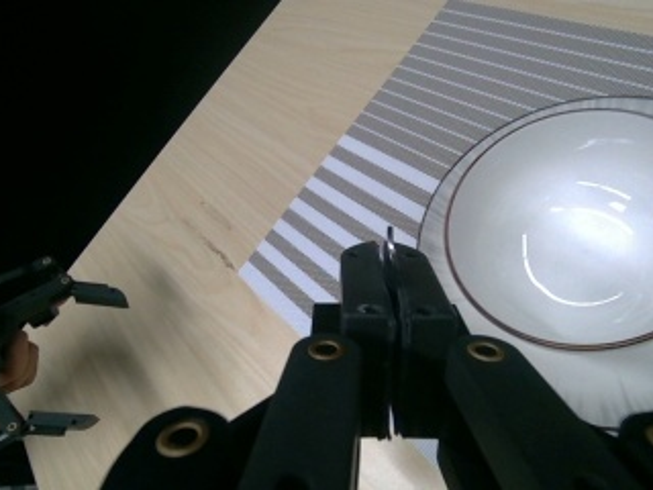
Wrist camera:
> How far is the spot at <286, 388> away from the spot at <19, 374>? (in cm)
38.6cm
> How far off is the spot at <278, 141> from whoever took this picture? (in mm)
419mm
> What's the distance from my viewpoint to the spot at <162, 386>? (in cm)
37.1cm
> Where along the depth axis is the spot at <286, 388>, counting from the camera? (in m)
0.063m
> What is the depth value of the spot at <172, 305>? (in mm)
402mm
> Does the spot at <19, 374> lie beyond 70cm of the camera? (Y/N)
N
